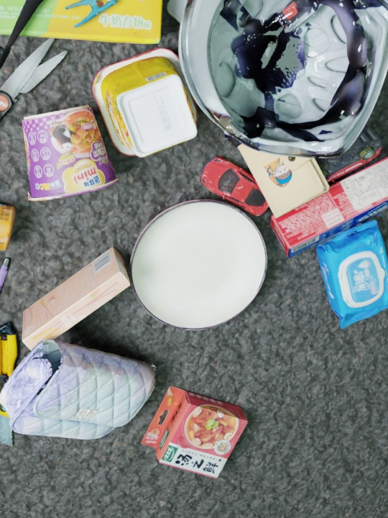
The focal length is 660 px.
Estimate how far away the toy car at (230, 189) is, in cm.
89.1
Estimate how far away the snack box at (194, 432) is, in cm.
101.7
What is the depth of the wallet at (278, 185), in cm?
86.3
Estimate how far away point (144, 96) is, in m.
0.726
